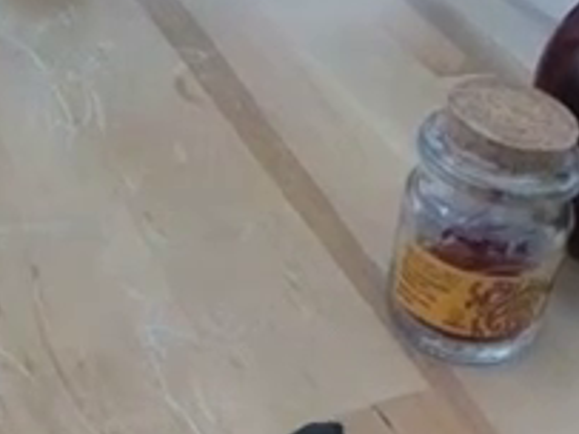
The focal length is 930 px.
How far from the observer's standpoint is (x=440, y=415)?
0.206 metres

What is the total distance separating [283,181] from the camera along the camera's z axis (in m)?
0.280

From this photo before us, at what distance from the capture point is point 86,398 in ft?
0.669

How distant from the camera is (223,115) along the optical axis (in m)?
0.307

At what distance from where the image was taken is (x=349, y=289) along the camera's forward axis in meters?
0.241

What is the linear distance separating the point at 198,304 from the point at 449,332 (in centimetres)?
6.1

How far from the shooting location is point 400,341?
227 millimetres

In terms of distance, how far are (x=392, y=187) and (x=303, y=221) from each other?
0.035 metres

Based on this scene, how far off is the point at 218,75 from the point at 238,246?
0.311 feet

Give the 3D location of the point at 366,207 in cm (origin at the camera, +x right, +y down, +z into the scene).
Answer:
(2.3, -0.3, 27.3)

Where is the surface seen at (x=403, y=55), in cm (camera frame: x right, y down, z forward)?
(4.5, -6.1, 35.9)

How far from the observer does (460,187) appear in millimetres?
201

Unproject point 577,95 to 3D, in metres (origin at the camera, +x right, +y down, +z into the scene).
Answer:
(0.072, -0.031, 0.227)

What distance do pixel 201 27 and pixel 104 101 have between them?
0.066 meters

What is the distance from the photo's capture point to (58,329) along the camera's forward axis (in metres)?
0.221

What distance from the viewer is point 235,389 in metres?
0.209

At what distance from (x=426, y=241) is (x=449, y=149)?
0.070ft
